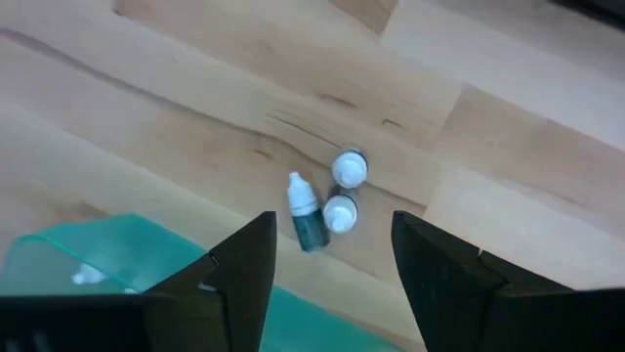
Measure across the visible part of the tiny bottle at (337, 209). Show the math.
Actual size ~ 1.7 cm
Edges: (323, 208), (356, 212)
Size in the image = sqrt((356 - 323)**2 + (212 - 208)**2) = 33 px
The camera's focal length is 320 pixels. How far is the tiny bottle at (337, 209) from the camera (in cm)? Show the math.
Depth = focal length * actual size / size in the image = 320 * 1.7 / 33 = 16.5 cm
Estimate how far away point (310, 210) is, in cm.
18.8
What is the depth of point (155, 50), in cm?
20.1
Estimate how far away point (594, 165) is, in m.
0.18
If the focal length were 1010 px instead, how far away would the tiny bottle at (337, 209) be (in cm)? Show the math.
Depth = focal length * actual size / size in the image = 1010 * 1.7 / 33 = 52.0 cm
